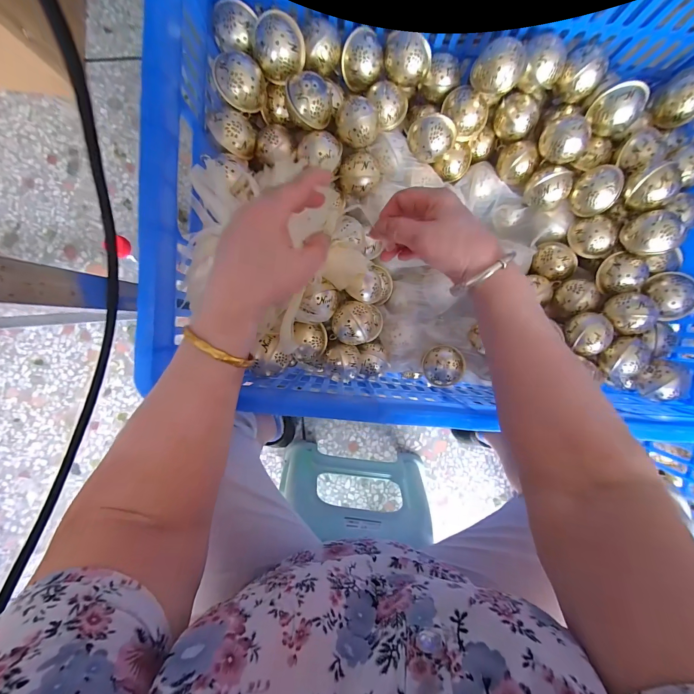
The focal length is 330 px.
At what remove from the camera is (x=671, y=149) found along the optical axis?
423mm

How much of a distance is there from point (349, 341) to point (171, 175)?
0.841ft

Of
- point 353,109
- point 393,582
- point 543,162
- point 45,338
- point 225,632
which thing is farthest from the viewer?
point 45,338

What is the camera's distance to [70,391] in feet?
2.374

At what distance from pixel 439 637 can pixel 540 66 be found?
560 millimetres

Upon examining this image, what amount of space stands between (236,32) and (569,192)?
450 millimetres

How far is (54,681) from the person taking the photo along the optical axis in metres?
0.131

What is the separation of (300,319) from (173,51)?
282 mm

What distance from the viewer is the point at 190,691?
142mm

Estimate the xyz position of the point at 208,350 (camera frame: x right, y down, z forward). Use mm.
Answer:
(-100, 3, 238)

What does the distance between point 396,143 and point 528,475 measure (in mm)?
416

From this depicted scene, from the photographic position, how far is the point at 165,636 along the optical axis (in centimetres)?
17.9

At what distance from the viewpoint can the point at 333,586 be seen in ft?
0.673

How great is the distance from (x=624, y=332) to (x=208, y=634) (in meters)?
0.520

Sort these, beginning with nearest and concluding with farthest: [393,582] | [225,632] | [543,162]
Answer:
[225,632]
[393,582]
[543,162]

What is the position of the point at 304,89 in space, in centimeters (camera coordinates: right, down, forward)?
(-4.7, -28.5, 36.3)

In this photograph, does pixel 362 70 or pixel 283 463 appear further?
pixel 283 463

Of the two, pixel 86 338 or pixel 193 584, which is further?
pixel 86 338

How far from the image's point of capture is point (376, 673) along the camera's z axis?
15.8 centimetres

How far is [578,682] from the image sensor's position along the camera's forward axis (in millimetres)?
152

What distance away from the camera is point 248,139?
1.281 ft

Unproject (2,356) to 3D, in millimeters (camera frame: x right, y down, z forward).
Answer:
(-756, 20, 719)
